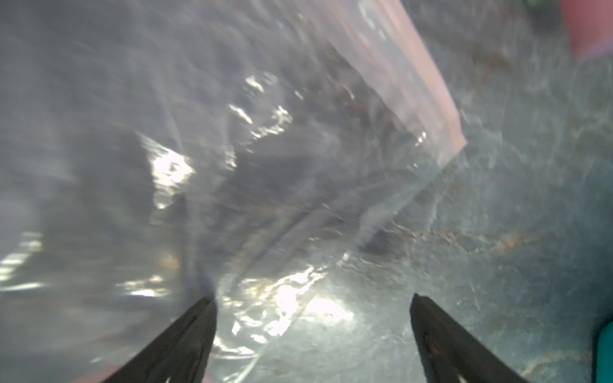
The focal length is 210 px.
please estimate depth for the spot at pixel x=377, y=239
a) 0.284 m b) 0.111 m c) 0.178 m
b
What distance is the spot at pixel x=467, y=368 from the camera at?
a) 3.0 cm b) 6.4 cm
b
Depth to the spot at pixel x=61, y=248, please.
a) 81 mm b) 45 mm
a
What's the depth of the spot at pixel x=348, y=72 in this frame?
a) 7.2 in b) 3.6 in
b
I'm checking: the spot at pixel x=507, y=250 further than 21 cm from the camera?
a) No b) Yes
a
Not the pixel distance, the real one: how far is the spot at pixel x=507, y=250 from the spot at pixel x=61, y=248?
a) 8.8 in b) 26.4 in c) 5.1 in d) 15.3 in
a
